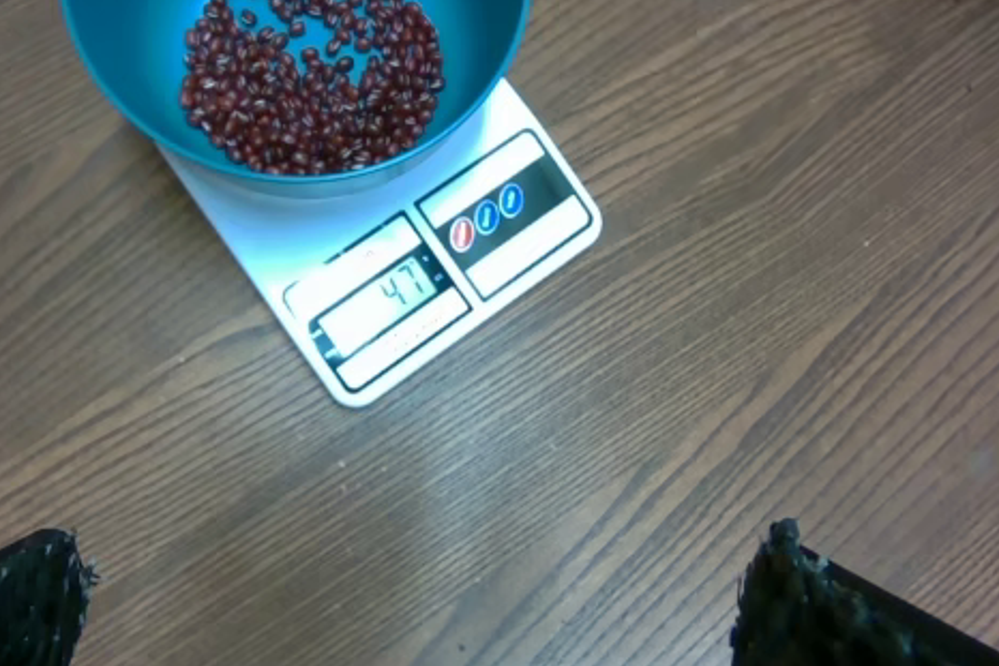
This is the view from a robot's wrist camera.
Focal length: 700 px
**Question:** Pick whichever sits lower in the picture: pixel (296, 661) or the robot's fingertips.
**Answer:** pixel (296, 661)

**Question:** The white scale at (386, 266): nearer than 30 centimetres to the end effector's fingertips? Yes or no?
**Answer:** yes

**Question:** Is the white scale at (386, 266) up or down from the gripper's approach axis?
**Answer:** down

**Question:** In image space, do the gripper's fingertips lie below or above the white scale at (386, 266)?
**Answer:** below

